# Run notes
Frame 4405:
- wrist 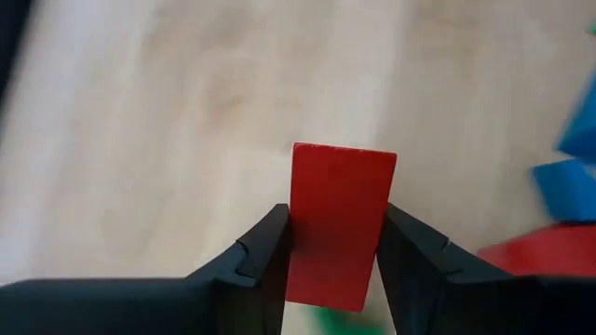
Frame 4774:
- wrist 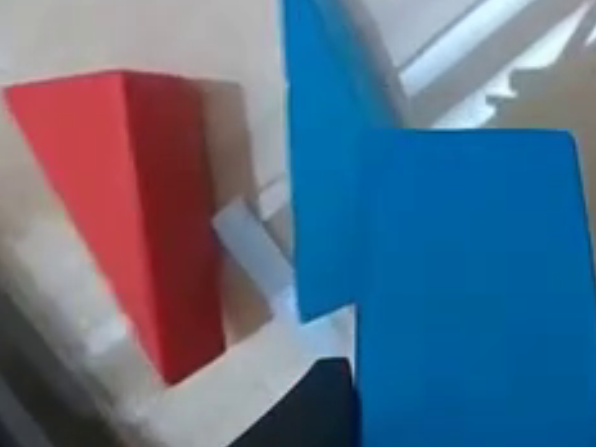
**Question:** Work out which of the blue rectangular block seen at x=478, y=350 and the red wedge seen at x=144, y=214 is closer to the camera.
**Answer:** The blue rectangular block is in front.

